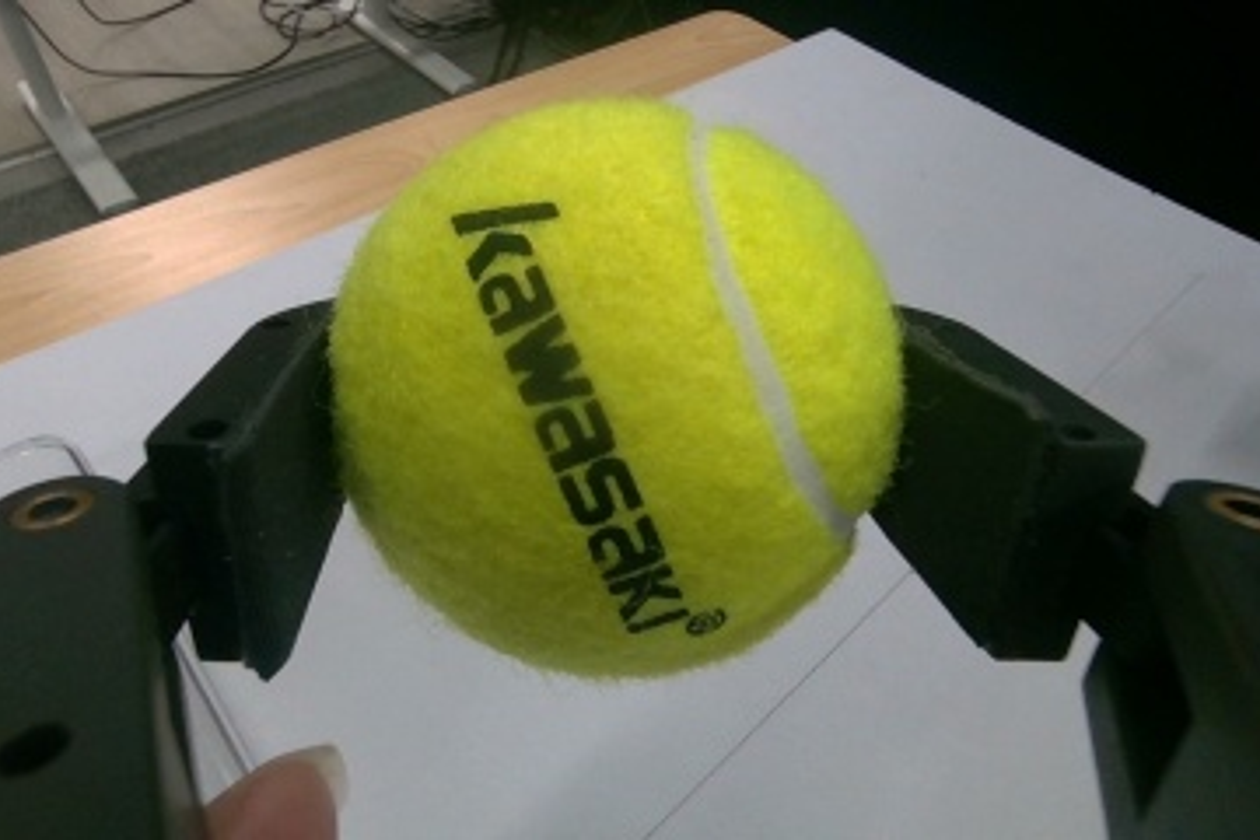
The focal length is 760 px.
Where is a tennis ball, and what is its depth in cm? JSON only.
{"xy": [617, 362], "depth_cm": 7.6}
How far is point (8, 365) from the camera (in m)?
0.318
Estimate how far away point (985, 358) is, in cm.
9.0
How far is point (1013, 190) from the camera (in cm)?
46.9
